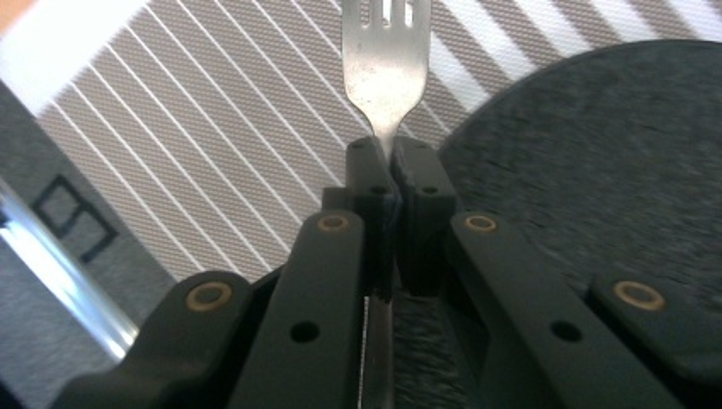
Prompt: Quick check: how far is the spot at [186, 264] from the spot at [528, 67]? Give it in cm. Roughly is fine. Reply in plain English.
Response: Taking depth into account, the spot at [186, 264] and the spot at [528, 67] are 18 centimeters apart.

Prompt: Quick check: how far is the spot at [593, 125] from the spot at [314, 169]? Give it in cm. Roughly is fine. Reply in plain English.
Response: Taking depth into account, the spot at [593, 125] and the spot at [314, 169] are 11 centimeters apart.

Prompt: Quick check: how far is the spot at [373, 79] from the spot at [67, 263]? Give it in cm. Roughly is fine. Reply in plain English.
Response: Taking depth into account, the spot at [373, 79] and the spot at [67, 263] are 17 centimeters apart.

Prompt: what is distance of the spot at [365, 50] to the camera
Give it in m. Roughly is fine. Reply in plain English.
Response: From where the picture was taken, the spot at [365, 50] is about 0.12 meters away.

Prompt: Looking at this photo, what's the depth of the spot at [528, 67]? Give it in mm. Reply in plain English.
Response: From the lens, the spot at [528, 67] is about 155 millimeters away.

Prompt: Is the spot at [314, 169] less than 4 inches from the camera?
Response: Nope.

